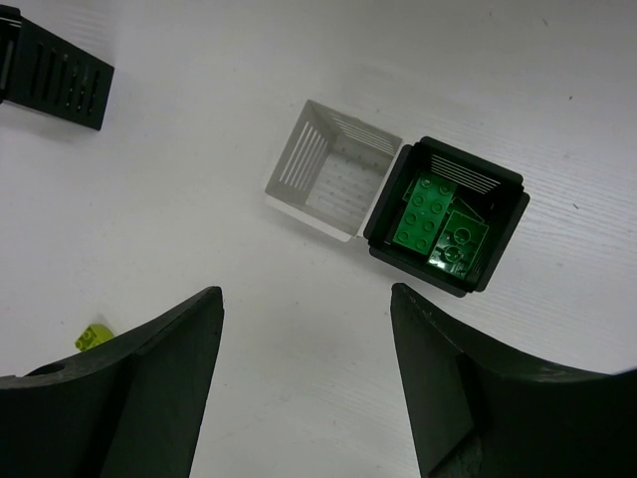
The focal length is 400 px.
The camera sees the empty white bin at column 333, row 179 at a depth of 14.8 in.
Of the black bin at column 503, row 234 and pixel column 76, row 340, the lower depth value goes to the black bin at column 503, row 234.
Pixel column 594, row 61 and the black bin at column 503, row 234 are 7.9 in apart.
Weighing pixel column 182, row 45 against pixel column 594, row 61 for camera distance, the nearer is pixel column 594, row 61.
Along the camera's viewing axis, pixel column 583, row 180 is 12.8 in out.
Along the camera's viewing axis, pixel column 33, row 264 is 18.7 in out.
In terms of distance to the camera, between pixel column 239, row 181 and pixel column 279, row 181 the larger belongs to pixel column 239, row 181.
